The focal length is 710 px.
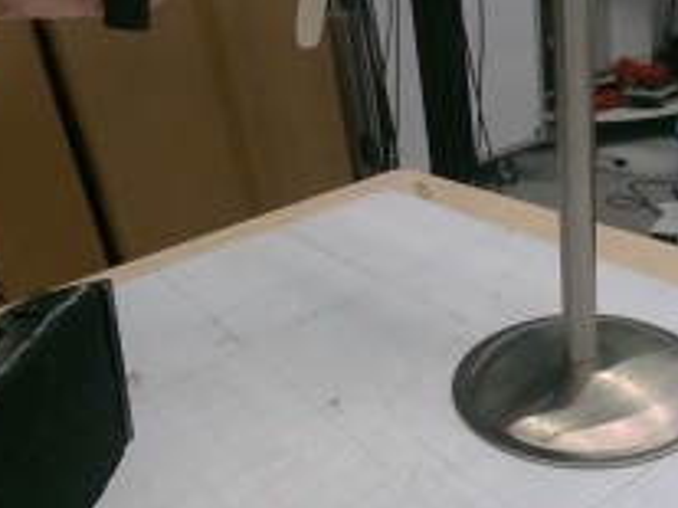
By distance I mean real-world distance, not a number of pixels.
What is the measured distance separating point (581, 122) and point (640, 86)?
3.194 m

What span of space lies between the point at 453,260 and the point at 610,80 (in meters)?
3.083

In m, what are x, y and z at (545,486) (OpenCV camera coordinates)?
(0.098, 0.111, 0.329)

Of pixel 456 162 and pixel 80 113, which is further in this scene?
pixel 80 113

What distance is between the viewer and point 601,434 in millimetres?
349

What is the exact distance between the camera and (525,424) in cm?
36.6

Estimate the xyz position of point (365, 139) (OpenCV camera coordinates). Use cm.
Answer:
(9.0, -37.3, 234.3)

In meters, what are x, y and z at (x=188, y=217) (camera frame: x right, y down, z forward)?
(-0.437, -0.104, 2.124)

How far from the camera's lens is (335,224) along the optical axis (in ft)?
2.321

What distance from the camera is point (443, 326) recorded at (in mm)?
486

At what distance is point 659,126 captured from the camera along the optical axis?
10.059 feet

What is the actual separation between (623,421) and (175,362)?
30.3 centimetres

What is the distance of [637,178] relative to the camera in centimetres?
255.7

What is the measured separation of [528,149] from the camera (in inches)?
117.96

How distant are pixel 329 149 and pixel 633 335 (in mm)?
1925

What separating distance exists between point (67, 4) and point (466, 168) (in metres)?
1.320

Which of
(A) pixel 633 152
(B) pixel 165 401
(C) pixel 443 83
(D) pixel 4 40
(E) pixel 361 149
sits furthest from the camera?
(A) pixel 633 152

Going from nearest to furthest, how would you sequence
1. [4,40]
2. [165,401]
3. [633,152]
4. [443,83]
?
[165,401] < [443,83] < [4,40] < [633,152]

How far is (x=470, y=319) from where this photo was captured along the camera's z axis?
0.488m

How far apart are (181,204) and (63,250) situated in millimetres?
352

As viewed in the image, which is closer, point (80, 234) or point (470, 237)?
point (470, 237)

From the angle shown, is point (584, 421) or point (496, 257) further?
point (496, 257)

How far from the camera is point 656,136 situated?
9.738 feet
